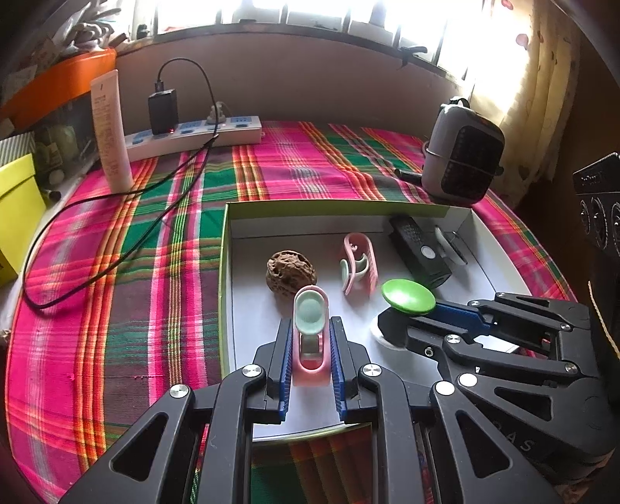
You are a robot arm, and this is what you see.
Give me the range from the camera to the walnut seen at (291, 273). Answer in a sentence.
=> The image puts the walnut seen at (291, 273) at a depth of 13.8 cm.
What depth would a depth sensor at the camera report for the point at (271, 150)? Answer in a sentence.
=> In this image, the depth of the point at (271, 150) is roughly 30.4 cm.
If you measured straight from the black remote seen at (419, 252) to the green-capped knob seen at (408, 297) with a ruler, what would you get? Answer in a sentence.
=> The actual distance between the black remote seen at (419, 252) and the green-capped knob seen at (408, 297) is close to 6.4 cm.
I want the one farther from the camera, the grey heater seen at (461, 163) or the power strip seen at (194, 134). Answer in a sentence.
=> Of the grey heater seen at (461, 163) and the power strip seen at (194, 134), the camera is farther from the power strip.
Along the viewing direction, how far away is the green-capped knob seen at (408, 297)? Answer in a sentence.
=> Measured from the camera, the green-capped knob seen at (408, 297) is 12.0 cm away.
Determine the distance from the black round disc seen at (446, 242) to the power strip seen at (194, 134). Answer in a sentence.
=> The power strip seen at (194, 134) lies at a distance from the black round disc seen at (446, 242) of about 33.9 cm.
